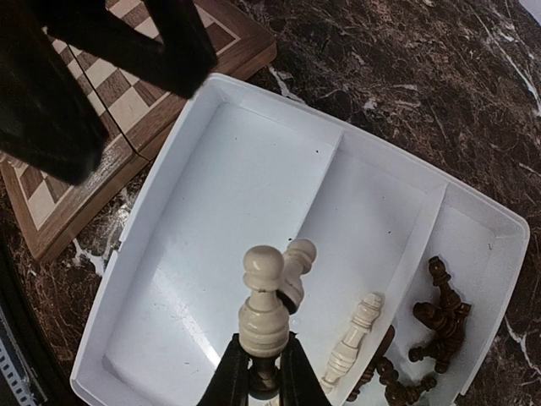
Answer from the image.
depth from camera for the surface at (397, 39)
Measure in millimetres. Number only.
222

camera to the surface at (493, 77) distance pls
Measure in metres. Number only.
0.208

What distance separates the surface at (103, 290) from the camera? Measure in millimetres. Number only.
175

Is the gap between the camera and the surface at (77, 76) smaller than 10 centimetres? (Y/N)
N.

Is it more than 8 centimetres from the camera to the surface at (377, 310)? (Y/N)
Y.

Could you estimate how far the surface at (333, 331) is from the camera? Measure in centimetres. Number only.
19.2

